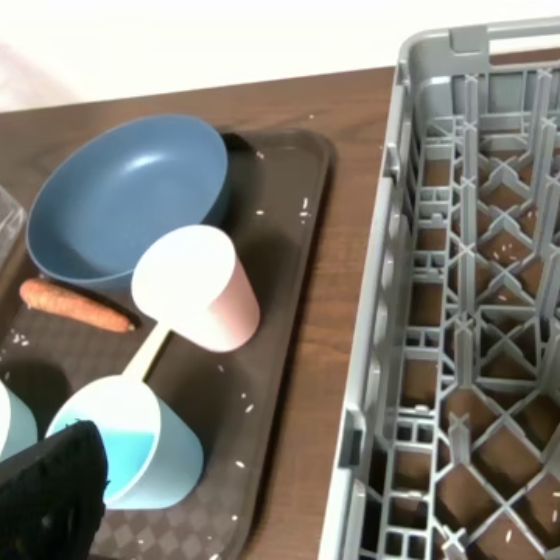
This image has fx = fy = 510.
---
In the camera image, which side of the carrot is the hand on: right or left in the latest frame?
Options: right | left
right

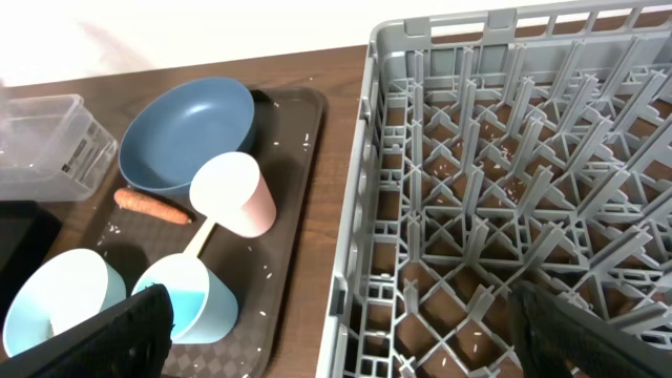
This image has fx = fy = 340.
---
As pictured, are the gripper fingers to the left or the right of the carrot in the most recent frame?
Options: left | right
right

